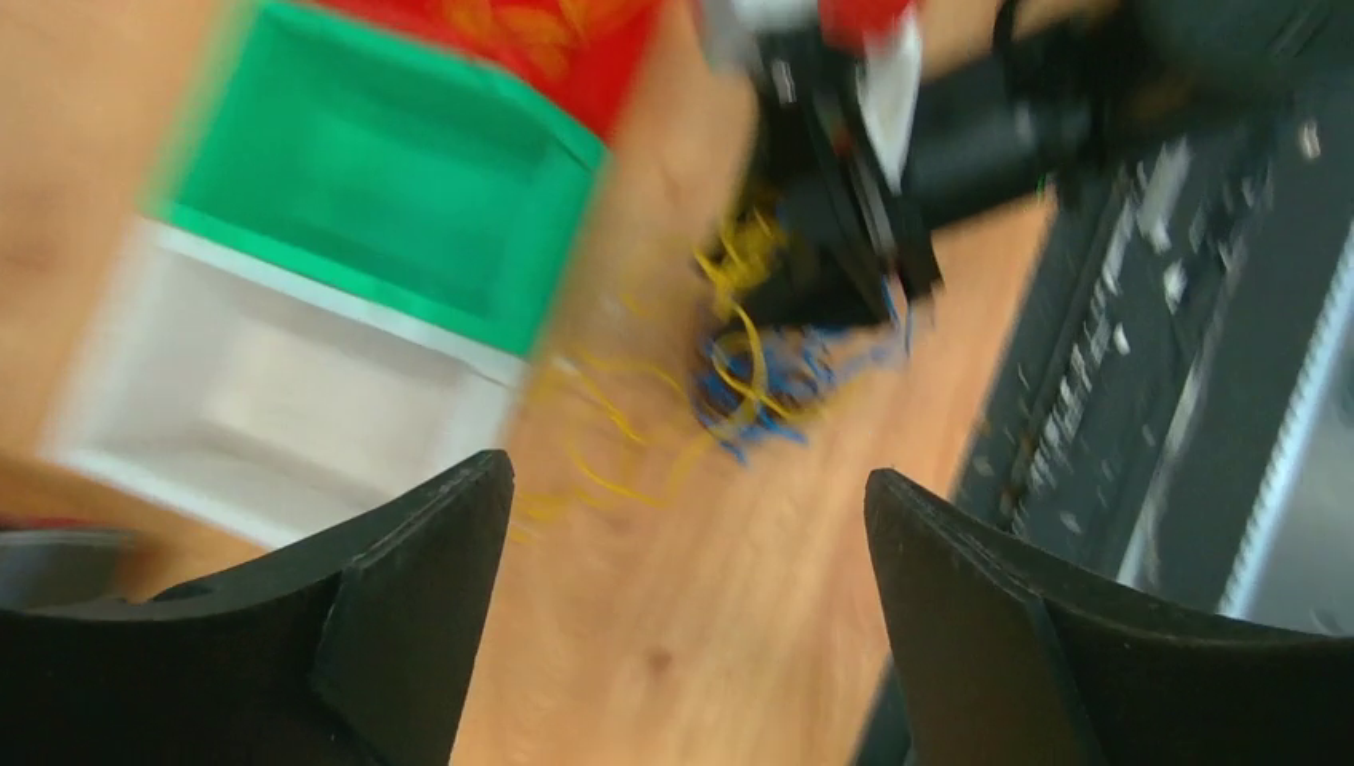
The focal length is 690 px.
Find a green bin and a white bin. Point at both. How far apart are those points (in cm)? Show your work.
Green bin: pixel (391, 171), depth ≈ 39.9 cm
White bin: pixel (275, 402), depth ≈ 39.5 cm
Gap in the image plane ≈ 15.0 cm
Depth gap = 39.9 − 39.5 = 0.4 cm
Distance = √(gap in the image plane² + depth gap²) = √(15.0² + 0.4²) = 15.0 cm
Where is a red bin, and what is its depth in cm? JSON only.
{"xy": [570, 43], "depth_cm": 39.3}
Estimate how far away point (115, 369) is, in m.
0.322
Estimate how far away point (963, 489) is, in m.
0.380
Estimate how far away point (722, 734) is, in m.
0.375
